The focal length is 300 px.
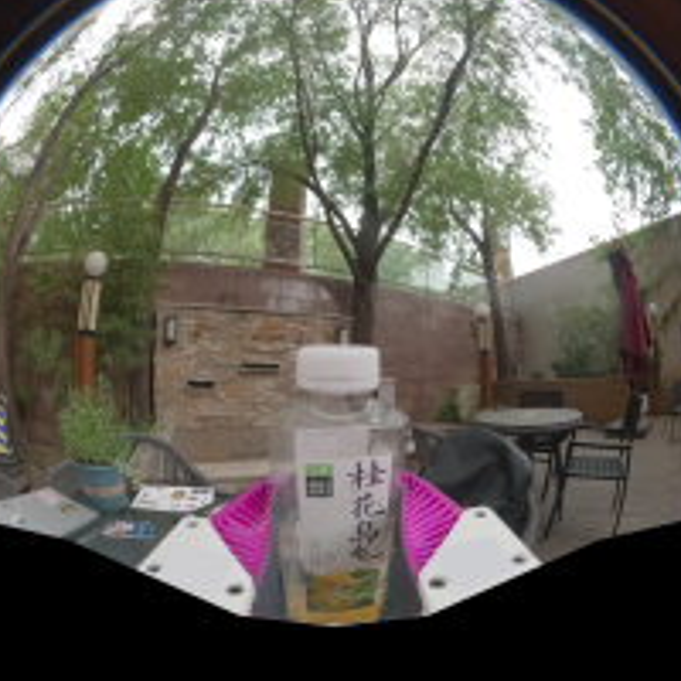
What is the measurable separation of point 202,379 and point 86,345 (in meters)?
1.341

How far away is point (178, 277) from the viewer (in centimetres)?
280.4

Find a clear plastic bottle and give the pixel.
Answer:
(345, 481)

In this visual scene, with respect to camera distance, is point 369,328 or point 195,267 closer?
point 195,267

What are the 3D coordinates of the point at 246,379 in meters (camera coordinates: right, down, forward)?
(-1.004, 0.413, 3.067)

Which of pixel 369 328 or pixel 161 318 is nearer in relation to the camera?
pixel 161 318

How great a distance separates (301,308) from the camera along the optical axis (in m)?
3.475

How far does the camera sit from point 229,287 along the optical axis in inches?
121.62

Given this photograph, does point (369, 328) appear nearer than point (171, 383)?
No

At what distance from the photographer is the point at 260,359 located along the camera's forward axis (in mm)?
3165

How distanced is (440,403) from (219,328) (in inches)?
121.57

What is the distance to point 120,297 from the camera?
217.3cm

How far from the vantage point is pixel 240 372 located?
9.974 ft

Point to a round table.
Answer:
(532, 420)

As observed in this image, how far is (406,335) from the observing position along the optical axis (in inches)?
153.95

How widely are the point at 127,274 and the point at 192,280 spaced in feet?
2.559

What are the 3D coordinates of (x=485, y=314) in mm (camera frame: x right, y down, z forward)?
(2218, -414, 4182)

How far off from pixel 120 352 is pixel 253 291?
1605mm

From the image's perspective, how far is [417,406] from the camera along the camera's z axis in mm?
3879

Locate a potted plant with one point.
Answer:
[90,434]
